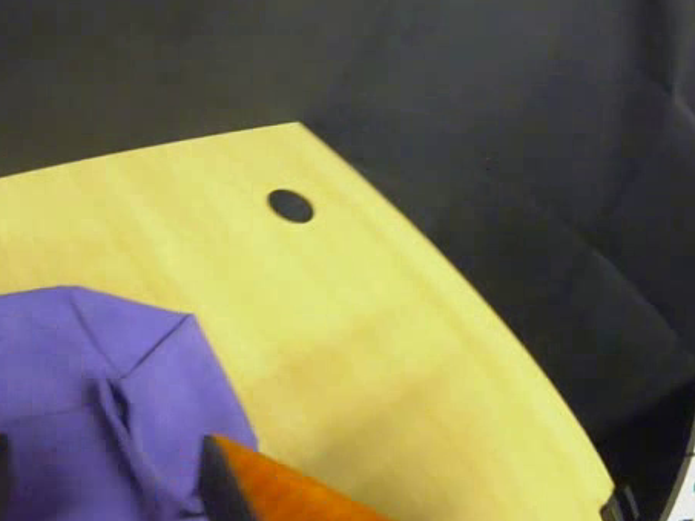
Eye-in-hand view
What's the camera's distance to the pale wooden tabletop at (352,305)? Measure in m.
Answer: 0.467
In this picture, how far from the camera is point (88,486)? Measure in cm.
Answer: 23.9
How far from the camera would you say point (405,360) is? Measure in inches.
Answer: 17.7
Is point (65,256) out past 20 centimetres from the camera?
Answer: Yes.
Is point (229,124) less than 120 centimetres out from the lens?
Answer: Yes.
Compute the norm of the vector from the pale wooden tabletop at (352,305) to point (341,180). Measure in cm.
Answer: 20.9
